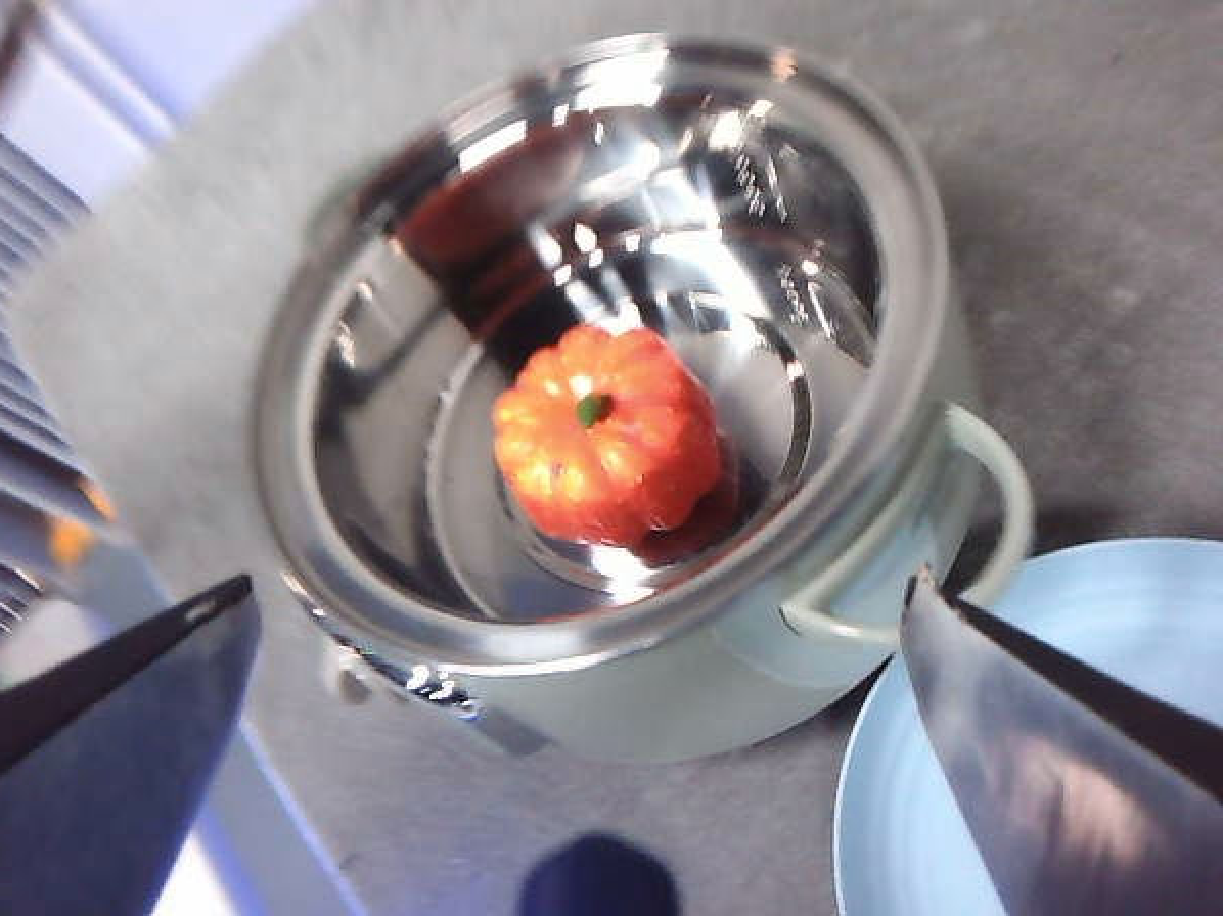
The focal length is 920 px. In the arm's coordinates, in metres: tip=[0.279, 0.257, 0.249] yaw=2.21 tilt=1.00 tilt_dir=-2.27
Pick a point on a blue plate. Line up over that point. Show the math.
Blue plate: at (1134, 608)
Where the gripper would land: (807, 861)
Error right in the picture ≈ 0.118 m
Error up in the picture ≈ 0.068 m
Picture right, in the arm's axes = (cos(yaw), sin(yaw)) = (cos(2.21), sin(2.21)) = (-0.597, 0.803)
Picture up, in the arm's axes = (-sin(yaw), cos(yaw)) = (-0.803, -0.597)
Move = error right * picture right + error up * picture up = 0.118 * (-0.597, 0.803) + 0.068 * (-0.803, -0.597) = (-0.125, 0.054) m
Goal = tip + move = (0.279, 0.257) + (-0.125, 0.054) = (0.154, 0.311) m
Length of the move = sqrt((-0.125)^2 + 0.054^2) = 0.136 m
Already lined up (within 0.02 m)? 0.136 >= 0.02, so no
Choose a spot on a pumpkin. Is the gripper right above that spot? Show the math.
Pumpkin: at (606, 434)
Where the gripper would land: (807, 861)
Error right in the picture ≈ -0.036 m
Error up in the picture ≈ 0.113 m
Picture right, in the arm's axes = (cos(yaw), sin(yaw)) = (cos(2.21), sin(2.21)) = (-0.597, 0.803)
Picture up, in the arm's axes = (-sin(yaw), cos(yaw)) = (-0.803, -0.597)
Move = error right * picture right + error up * picture up = -0.036 * (-0.597, 0.803) + 0.113 * (-0.803, -0.597) = (-0.069, -0.096) m
Goal = tip + move = (0.279, 0.257) + (-0.069, -0.096) = (0.210, 0.161) m
Length of the move = sqrt((-0.069)^2 + (-0.096)^2) = 0.118 m
Lined up (within 0.02 m)? 0.118 >= 0.02, so no
